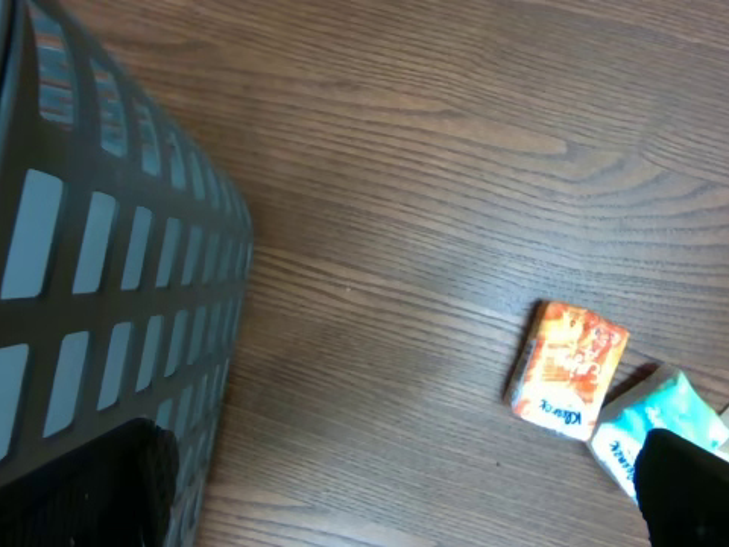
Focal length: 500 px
How far into the scene is the surface at (258, 496), counting from the camera in centimeters?
Answer: 34.1 cm.
How far back from the surface at (64, 50) is the surface at (149, 35) along the optical axis in centimeters?
Answer: 24.3 cm.
Which sits in front relative to the camera, the surface at (29, 196) or the surface at (533, 327)?
Answer: The surface at (29, 196).
